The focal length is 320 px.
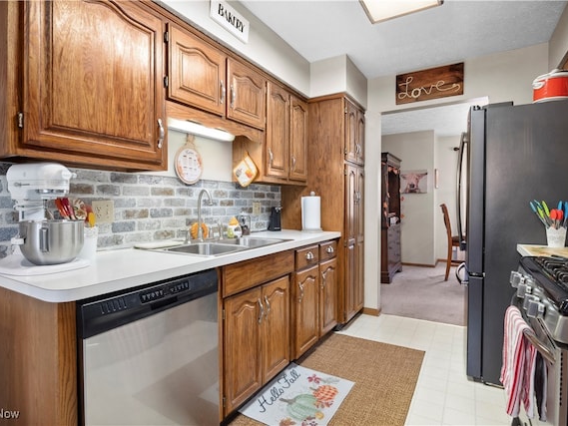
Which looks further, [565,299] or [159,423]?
[159,423]

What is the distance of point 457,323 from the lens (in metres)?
3.20

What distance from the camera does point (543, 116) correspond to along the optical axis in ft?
6.33

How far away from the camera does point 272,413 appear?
1.78 metres

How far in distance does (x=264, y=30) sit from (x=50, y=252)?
2.08 metres

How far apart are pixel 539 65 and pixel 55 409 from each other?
382 cm

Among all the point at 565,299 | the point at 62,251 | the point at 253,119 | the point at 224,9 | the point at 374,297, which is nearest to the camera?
the point at 565,299

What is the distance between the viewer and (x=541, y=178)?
76.1 inches

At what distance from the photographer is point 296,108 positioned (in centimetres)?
292

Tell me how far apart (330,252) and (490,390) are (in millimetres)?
1422

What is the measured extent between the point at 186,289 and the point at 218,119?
44.7 inches

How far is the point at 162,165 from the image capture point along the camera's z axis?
5.47 ft

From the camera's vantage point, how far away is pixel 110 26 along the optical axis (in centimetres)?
141

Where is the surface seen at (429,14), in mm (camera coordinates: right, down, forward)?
(1048, -1430, 2301)

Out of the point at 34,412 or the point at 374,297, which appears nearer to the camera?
the point at 34,412

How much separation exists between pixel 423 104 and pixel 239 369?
9.61 feet

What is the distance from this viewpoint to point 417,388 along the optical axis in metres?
2.06

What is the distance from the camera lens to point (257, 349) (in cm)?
186

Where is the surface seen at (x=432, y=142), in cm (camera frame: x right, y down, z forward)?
(279, -133, 600)

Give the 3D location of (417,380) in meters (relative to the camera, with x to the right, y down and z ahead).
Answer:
(0.90, 1.13, 2.15)

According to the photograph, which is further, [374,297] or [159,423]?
[374,297]

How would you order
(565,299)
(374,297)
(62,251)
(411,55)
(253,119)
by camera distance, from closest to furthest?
1. (565,299)
2. (62,251)
3. (253,119)
4. (411,55)
5. (374,297)

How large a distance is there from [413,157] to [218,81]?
510 centimetres
